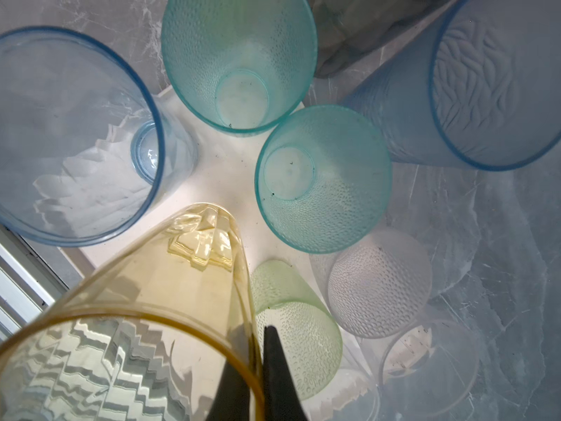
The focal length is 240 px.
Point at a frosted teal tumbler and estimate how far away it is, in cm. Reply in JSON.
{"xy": [235, 86], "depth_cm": 22.7}
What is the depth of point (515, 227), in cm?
28.1
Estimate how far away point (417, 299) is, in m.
0.168
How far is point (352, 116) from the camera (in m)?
0.131
